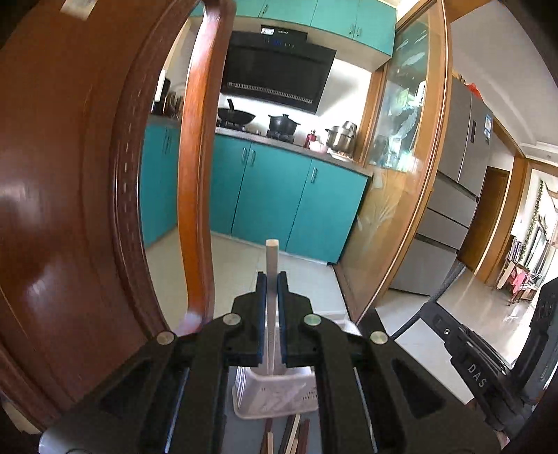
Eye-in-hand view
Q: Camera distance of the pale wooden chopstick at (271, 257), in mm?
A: 127
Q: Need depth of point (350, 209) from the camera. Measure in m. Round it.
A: 1.46
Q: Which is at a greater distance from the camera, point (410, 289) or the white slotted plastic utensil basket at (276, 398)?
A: point (410, 289)
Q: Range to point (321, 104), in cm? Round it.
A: 167
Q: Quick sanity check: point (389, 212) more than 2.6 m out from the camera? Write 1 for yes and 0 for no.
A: 0
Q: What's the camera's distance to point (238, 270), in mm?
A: 1307
